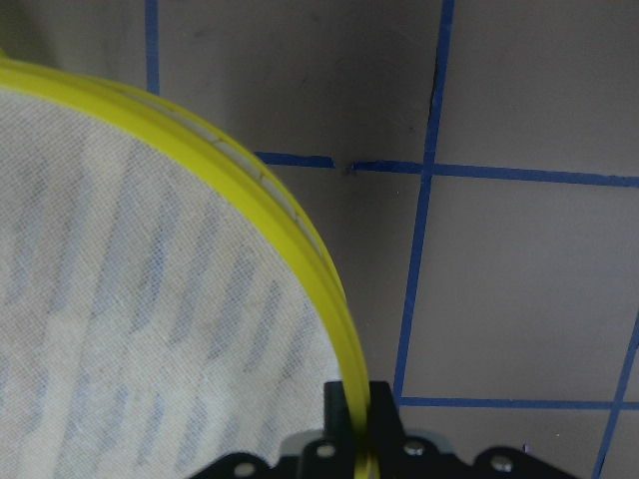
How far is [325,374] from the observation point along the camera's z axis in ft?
0.550

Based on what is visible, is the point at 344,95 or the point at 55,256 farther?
the point at 344,95

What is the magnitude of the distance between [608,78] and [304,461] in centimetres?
42.6

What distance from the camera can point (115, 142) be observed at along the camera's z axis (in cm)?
14.7

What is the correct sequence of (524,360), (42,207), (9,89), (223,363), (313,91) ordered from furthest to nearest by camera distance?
1. (524,360)
2. (313,91)
3. (223,363)
4. (42,207)
5. (9,89)

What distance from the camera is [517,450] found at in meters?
0.108

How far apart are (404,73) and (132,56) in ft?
0.734

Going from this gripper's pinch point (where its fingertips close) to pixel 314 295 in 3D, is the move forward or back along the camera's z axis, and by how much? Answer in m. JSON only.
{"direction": "back", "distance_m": 0.026}

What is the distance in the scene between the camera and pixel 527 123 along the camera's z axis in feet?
1.325

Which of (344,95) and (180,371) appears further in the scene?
(344,95)

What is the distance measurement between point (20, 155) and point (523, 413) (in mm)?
506

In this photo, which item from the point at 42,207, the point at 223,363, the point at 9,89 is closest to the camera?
the point at 9,89

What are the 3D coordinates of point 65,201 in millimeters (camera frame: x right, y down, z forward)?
(-89, -12, 158)

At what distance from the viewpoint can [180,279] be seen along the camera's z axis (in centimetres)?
17.0

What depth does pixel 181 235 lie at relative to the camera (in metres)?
0.162

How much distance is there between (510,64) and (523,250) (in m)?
0.169

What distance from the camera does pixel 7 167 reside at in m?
0.150

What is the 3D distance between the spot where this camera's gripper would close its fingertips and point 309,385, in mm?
22

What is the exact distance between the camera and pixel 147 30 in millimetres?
368

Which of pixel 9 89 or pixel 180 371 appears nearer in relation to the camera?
pixel 9 89

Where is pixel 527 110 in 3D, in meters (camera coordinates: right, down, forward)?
(0.176, -0.110, 0.401)

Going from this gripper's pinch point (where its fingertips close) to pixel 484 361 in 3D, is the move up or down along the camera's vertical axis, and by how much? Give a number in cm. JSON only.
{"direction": "down", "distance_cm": 6.7}

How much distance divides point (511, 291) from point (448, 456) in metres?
0.369

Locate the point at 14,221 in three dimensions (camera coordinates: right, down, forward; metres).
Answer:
(-0.108, -0.005, 0.159)

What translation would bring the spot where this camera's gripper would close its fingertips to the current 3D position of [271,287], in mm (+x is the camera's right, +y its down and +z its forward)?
(-30, -42, 6)

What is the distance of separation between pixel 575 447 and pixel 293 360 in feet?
1.561

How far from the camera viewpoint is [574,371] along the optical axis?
0.476 meters
